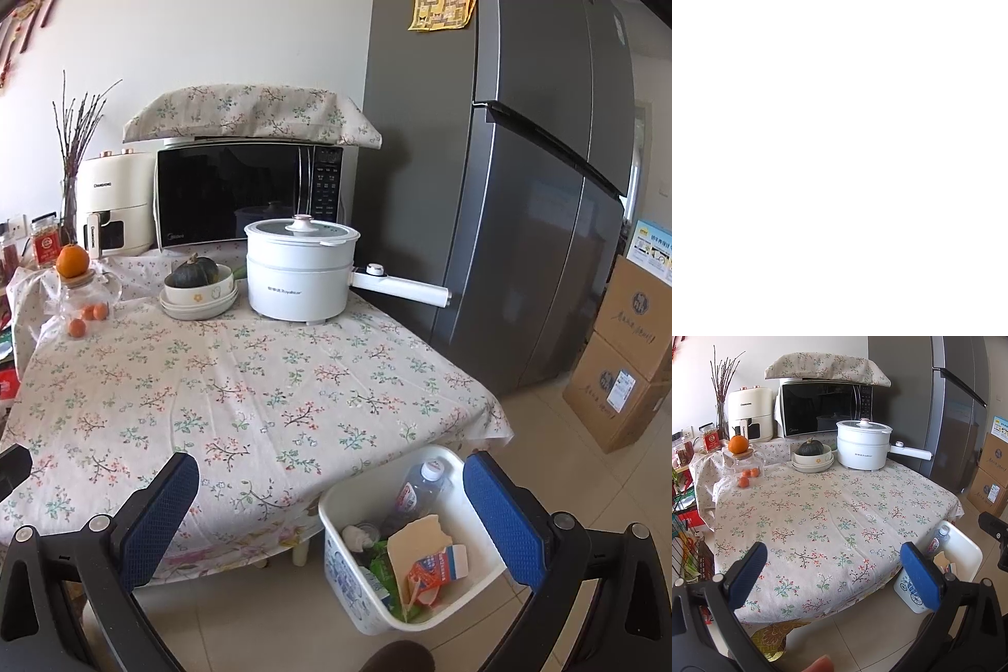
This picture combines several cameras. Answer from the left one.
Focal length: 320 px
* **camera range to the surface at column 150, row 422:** 36.1 centimeters
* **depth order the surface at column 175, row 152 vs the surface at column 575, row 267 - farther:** the surface at column 575, row 267
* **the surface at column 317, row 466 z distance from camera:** 33.6 centimeters
